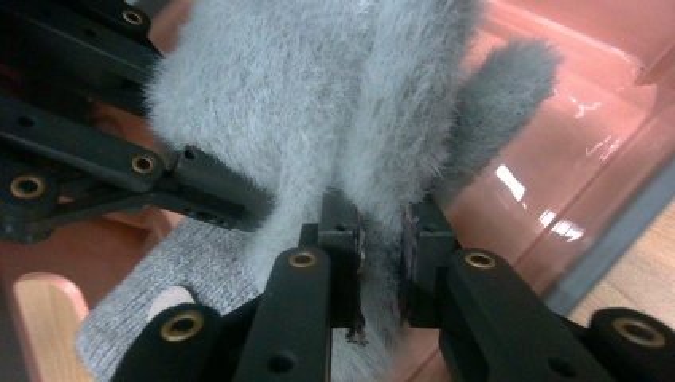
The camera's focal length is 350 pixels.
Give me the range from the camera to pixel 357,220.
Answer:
The camera is 84 mm from pixel 357,220.
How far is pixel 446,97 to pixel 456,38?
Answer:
Just about 13 mm.
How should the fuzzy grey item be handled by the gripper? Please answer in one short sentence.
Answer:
It should be gripped gently but securely so that the soft material is neither torn nor dropped.
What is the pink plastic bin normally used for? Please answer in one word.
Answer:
Storage
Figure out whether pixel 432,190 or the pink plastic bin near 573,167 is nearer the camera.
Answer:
Should be pixel 432,190.
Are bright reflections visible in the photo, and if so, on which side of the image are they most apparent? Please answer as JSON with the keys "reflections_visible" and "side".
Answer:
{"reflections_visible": true, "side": "right"}
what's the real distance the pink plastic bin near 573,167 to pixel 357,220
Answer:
About 122 mm, straight-line.
